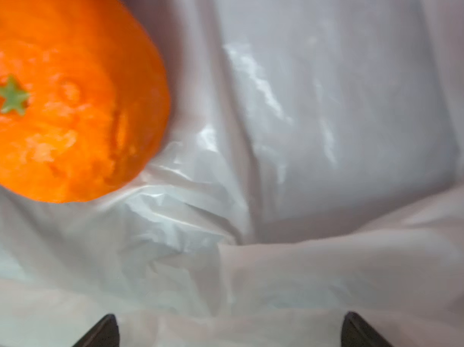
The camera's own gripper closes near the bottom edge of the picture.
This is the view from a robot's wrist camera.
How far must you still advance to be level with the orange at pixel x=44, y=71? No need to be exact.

2 cm

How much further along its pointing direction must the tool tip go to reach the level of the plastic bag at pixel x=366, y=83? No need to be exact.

6 cm

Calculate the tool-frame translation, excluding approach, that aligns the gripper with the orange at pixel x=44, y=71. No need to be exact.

5 cm to the left, 8 cm up

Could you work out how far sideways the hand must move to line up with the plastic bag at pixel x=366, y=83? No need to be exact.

6 cm to the right

